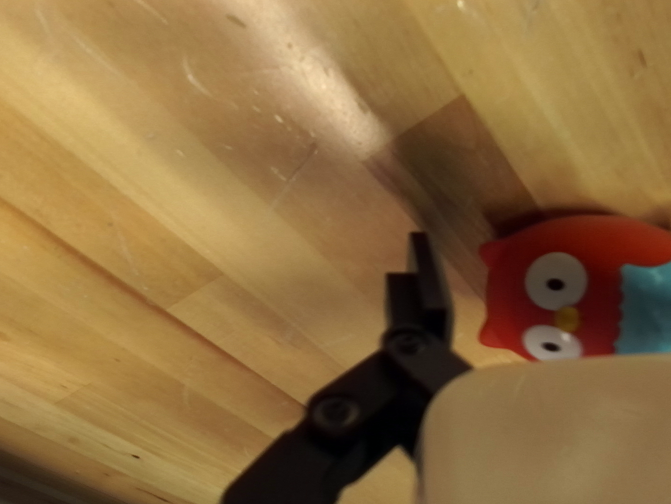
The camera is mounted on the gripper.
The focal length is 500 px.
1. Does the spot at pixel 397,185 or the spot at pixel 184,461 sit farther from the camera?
The spot at pixel 184,461.
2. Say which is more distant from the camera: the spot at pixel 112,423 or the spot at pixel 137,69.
The spot at pixel 112,423.
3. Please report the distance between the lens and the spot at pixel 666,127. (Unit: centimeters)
13.4 cm.
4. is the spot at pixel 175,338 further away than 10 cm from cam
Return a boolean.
True
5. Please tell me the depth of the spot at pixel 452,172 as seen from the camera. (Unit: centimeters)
15.0 cm.
